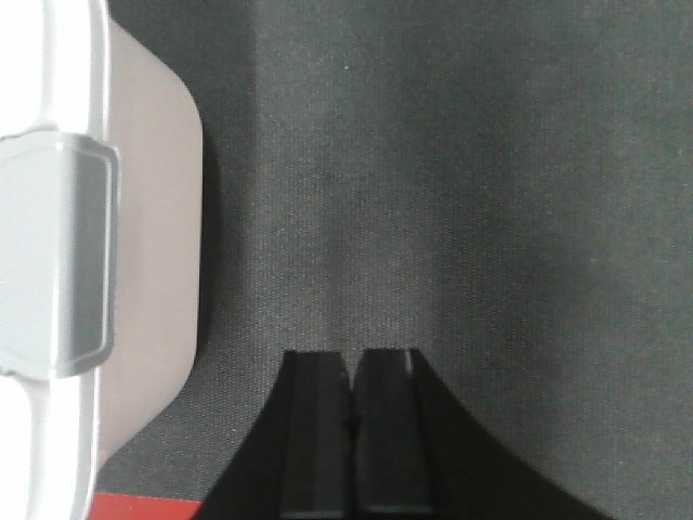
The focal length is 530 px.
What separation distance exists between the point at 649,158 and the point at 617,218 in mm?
32

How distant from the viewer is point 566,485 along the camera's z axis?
25.9 cm

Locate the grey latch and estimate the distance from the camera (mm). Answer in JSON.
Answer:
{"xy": [61, 254], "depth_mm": 143}

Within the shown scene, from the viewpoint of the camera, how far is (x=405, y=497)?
0.07 meters

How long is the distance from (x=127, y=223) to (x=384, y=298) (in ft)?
0.45

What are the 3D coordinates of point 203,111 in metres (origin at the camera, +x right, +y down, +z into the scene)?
(-0.078, -0.071, 0.296)

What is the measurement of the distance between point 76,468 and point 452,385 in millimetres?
178

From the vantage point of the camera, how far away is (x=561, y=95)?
0.27 m

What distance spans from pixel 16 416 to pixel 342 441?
0.366 feet

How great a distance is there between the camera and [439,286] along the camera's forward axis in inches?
10.90

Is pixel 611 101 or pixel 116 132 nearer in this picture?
pixel 116 132

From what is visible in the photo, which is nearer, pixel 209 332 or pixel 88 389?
pixel 88 389

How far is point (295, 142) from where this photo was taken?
288 mm

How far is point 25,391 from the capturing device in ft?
0.48

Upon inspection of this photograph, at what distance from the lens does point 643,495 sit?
0.26m

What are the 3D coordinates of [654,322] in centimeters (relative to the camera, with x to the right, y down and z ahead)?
(14.6, 3.9, 26.1)

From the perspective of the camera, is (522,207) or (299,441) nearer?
(299,441)

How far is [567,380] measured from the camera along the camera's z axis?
0.27 m
